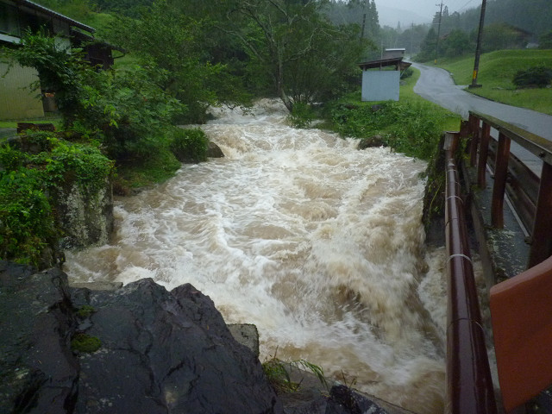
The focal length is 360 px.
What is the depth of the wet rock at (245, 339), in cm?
310.4
